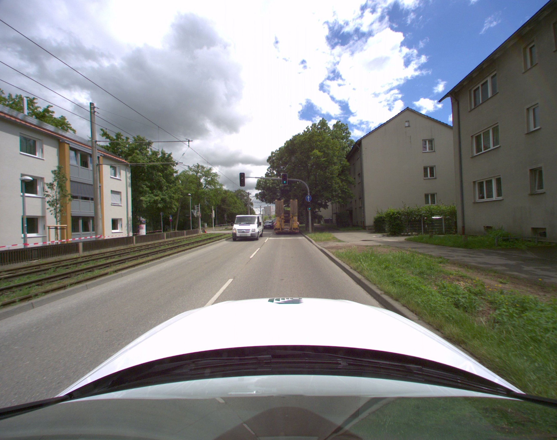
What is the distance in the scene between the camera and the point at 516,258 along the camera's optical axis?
20.8 ft

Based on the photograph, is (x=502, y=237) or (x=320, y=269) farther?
(x=502, y=237)

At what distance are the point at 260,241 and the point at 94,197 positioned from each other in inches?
594

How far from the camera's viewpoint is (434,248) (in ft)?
28.7

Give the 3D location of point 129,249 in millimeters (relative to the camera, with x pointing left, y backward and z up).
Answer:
(9967, -13573, -1979)

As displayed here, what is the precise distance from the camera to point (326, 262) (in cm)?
745

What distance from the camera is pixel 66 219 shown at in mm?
15430

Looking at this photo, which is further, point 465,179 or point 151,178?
point 151,178

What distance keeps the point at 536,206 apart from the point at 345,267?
31.0 ft

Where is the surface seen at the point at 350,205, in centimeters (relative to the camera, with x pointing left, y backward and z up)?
(-970, -2952, 188)

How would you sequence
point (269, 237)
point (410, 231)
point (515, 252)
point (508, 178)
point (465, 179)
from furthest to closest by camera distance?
point (269, 237), point (410, 231), point (465, 179), point (508, 178), point (515, 252)

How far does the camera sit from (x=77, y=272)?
23.2 ft

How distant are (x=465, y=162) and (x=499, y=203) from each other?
11.1 feet

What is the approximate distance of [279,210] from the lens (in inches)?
807

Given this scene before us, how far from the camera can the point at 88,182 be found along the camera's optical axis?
1712 cm

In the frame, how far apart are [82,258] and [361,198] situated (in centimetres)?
2385

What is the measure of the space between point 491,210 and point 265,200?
23.9 meters

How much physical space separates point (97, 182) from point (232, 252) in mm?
12456

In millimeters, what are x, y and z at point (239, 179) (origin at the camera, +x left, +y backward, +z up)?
(4149, -20142, 3724)

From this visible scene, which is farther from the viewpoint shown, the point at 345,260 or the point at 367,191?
the point at 367,191

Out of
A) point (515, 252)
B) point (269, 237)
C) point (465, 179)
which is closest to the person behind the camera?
point (515, 252)

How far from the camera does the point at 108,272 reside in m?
6.49

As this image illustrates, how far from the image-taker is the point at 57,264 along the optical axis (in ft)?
30.4
